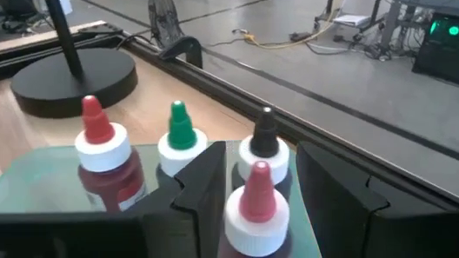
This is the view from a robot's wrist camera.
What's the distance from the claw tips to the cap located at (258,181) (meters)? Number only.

0.013

